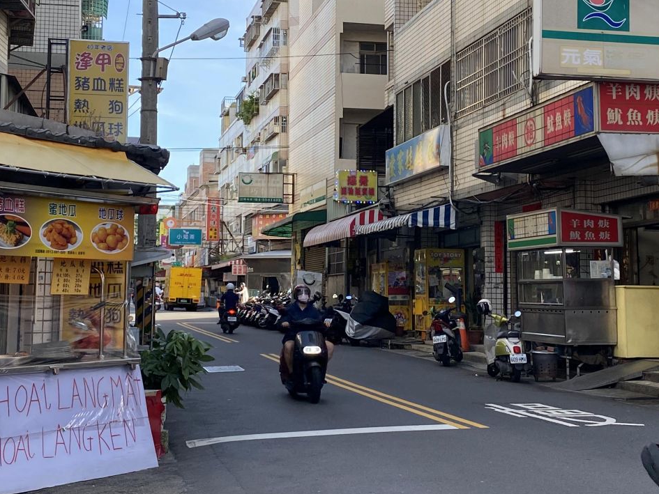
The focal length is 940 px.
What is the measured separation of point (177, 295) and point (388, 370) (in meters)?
41.2

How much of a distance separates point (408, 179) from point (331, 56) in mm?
13957

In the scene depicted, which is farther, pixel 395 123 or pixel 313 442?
pixel 395 123

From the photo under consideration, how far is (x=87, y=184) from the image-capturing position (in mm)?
9448

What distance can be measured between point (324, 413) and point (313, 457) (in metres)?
3.01

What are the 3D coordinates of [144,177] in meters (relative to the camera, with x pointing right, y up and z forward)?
(-1.79, 0.68, 9.11)

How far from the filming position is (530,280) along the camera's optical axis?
17.5 metres

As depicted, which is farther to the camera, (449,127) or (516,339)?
(449,127)

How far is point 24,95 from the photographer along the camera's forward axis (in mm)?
21718

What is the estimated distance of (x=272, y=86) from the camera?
51.5 metres

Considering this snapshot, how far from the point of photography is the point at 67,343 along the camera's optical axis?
29.1 feet

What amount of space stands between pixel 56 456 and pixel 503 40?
599 inches

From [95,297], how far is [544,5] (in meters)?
8.33

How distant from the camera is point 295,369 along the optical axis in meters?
13.2

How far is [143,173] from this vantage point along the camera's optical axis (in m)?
9.31

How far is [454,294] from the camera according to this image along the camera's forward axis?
19.9 m

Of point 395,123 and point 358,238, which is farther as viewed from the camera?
point 358,238

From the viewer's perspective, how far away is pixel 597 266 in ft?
53.1

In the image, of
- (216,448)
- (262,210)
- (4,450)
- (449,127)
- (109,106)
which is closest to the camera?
(4,450)

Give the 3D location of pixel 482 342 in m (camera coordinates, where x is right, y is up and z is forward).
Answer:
(3.73, -2.32, 23.23)

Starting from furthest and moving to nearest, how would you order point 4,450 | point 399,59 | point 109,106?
point 399,59 → point 109,106 → point 4,450

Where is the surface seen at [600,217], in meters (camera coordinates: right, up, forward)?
(4.71, 0.51, 16.35)

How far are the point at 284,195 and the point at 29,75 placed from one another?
2148 cm
